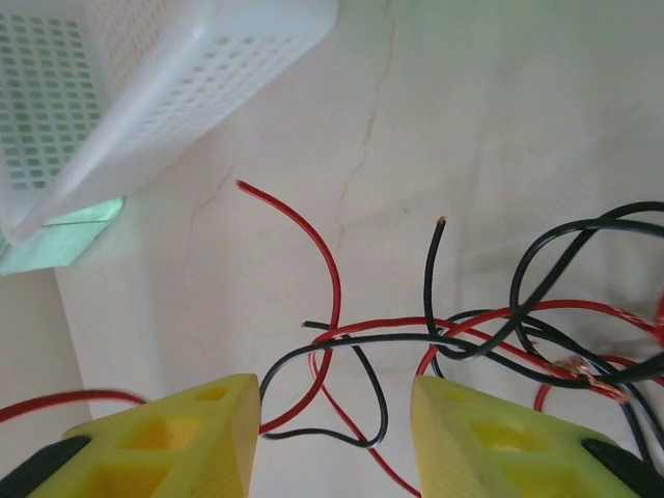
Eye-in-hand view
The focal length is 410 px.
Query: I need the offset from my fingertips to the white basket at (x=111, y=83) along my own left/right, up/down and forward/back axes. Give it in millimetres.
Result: left: 213 mm, up: 40 mm, forward: 344 mm
